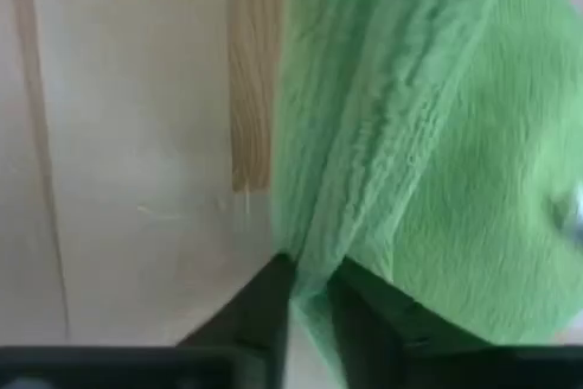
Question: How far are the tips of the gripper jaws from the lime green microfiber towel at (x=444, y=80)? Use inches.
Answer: 2.6 inches

